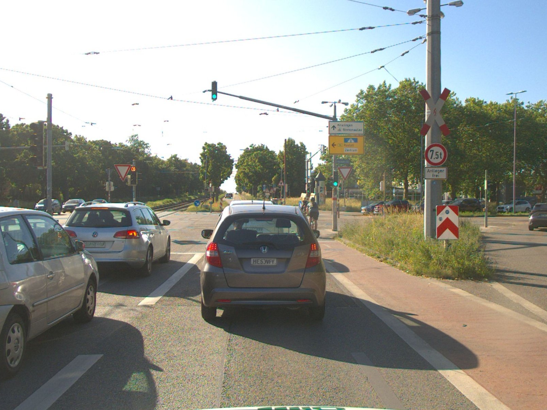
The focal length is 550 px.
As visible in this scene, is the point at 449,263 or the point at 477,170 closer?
the point at 449,263

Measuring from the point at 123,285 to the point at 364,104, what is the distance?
6874 centimetres

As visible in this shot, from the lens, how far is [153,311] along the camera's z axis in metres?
7.80

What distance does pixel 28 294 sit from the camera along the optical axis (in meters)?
4.92

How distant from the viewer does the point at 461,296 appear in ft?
31.1

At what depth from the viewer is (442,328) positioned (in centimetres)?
701

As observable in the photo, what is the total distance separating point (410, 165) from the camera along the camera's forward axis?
242 feet

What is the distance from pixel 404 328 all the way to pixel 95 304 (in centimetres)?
404

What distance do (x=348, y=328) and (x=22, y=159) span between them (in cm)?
7845

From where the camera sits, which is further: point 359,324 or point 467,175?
point 467,175

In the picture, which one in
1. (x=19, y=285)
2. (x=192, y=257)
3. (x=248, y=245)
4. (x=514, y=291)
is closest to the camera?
(x=19, y=285)

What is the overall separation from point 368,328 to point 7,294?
428cm

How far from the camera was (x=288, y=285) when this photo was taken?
686 cm

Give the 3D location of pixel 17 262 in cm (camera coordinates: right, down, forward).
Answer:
(-222, 47, 479)

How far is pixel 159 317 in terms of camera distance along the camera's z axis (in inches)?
292

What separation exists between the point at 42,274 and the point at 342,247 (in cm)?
1495

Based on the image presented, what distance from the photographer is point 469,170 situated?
78.4 m

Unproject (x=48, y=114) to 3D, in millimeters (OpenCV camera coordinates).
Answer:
(-5669, -2162, 13857)

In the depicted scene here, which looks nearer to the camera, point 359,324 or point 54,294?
point 54,294

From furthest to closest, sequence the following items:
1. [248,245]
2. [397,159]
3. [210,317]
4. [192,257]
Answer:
[397,159], [192,257], [248,245], [210,317]

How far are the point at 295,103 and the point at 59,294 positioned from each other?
61.7ft

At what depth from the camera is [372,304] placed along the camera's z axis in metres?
8.61

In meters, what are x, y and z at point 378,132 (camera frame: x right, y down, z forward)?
(14.87, -9.74, 78.14)
